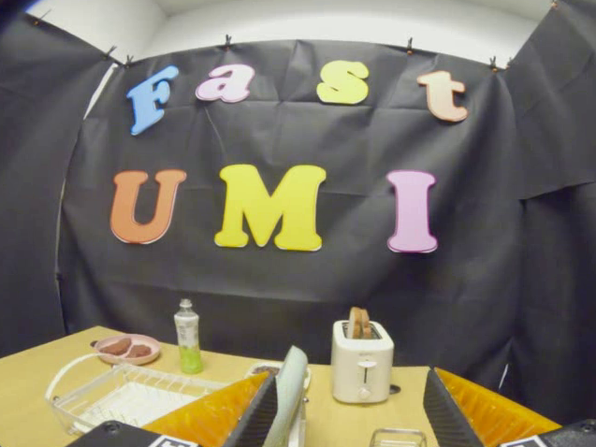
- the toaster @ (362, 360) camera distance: 52.8 cm
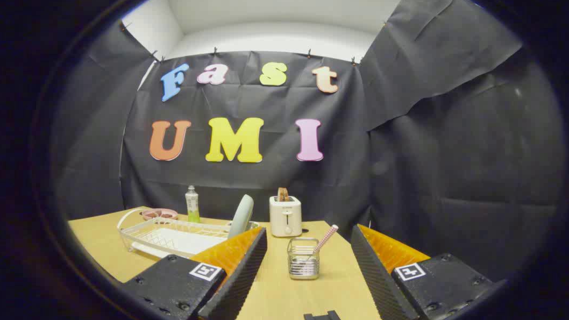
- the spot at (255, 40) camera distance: 117.6 cm
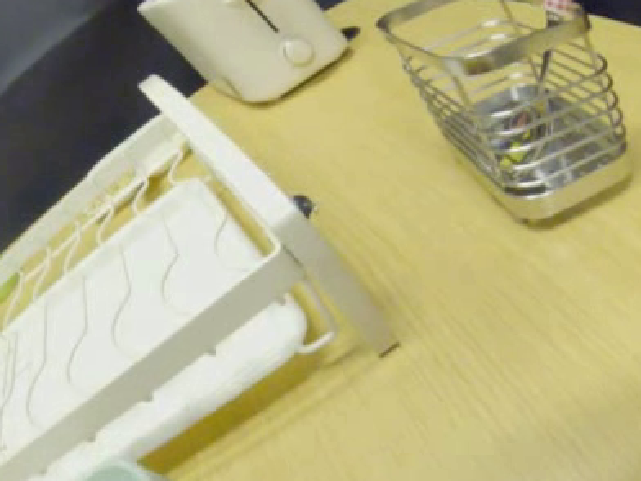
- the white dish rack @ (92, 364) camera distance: 30.6 cm
